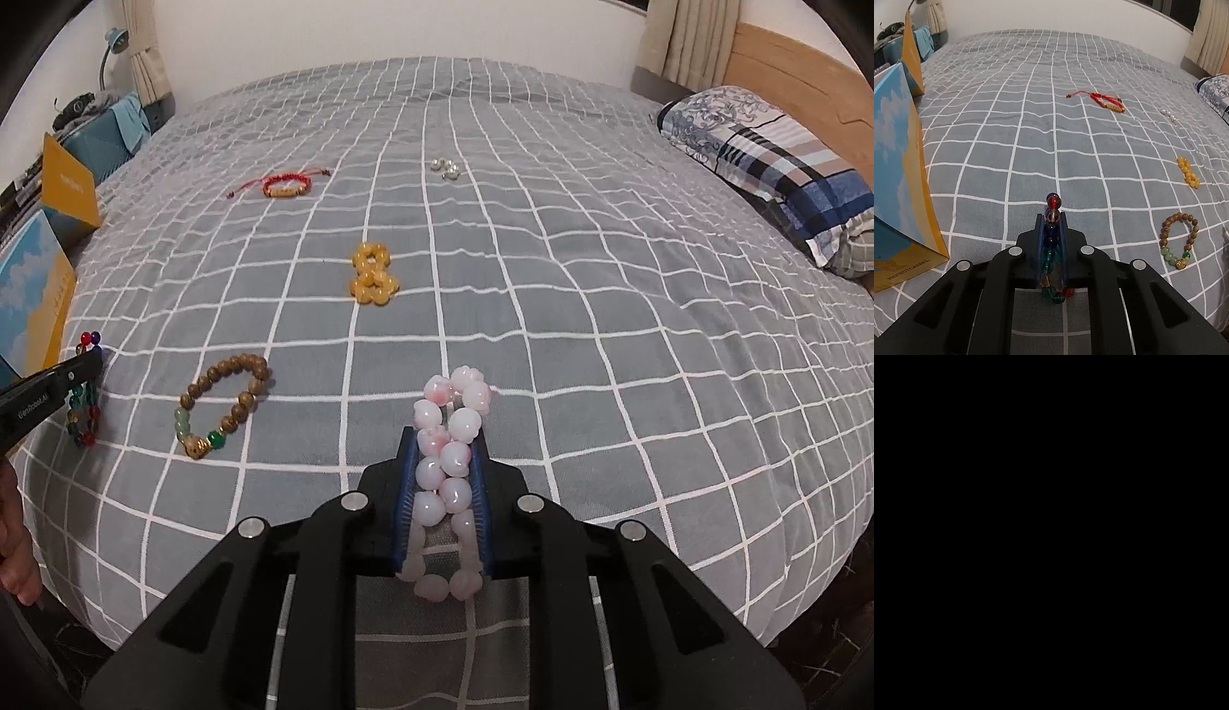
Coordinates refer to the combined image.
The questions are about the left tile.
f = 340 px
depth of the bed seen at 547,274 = 22.1 cm
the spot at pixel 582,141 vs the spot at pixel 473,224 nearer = the spot at pixel 473,224
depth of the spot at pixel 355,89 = 65.1 cm
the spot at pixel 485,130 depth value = 46.7 cm
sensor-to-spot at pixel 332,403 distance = 15.5 cm
